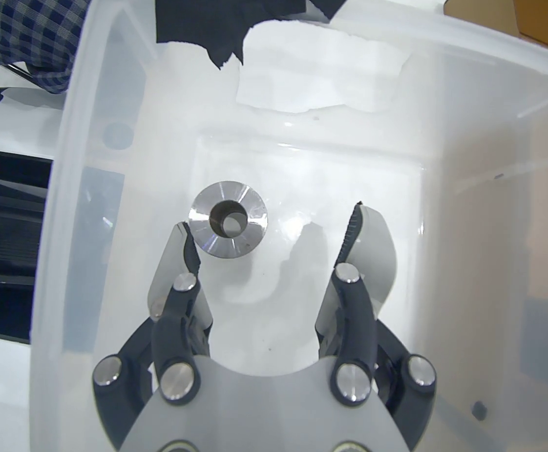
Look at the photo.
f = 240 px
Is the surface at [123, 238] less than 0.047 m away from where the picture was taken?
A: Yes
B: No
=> B
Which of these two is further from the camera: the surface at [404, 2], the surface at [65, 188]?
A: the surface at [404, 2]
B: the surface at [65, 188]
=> A
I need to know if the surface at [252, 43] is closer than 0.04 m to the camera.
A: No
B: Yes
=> A
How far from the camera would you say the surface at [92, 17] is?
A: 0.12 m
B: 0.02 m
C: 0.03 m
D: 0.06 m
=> D
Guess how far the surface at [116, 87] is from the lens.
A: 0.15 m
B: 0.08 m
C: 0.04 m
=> B
